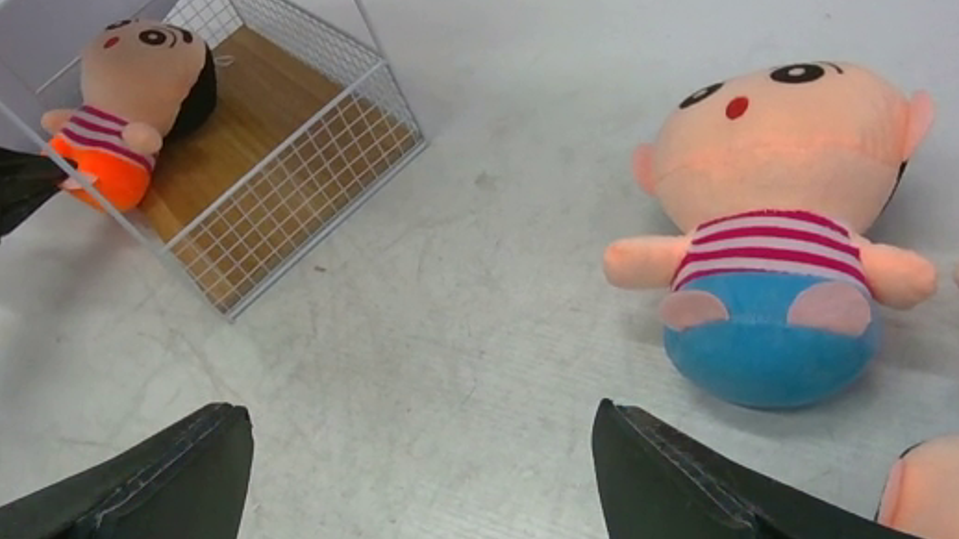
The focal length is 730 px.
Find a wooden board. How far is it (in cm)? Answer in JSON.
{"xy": [271, 93], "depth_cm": 62.3}
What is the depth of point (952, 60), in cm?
41.2
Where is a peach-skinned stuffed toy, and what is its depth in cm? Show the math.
Pixel: (778, 163)
Edge pixels: (767, 71), (771, 408)
Span in pixels = √((771 - 767)² + (408 - 71)²) = 337 px
True span ≈ 15.7 cm
Distance = focal length × true span / span in pixels = 730 × 15.7 / 337 = 34.0 cm
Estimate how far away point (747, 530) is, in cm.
8.0
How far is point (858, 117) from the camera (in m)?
0.315
